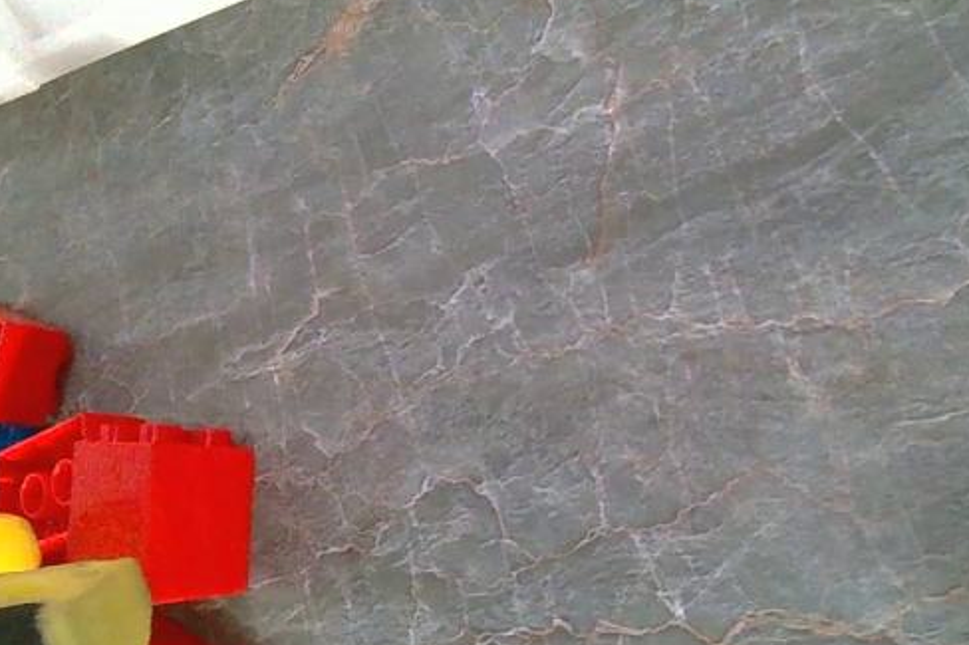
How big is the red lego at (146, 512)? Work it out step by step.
Actual span ≈ 4.3 cm
Edges: (71, 509), (251, 518)
Span in the image = √((251 - 71)² + (518 - 509)²) = 180 px
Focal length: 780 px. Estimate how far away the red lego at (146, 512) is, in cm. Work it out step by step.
Distance = focal length · actual span / span in the image = 780 · 4.3 / 180 = 18.6 cm
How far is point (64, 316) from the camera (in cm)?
25.7
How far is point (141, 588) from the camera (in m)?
0.163
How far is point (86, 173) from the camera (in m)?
0.257
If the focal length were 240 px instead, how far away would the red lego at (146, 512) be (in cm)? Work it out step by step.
Distance = focal length · actual span / span in the image = 240 · 4.3 / 180 = 5.7 cm
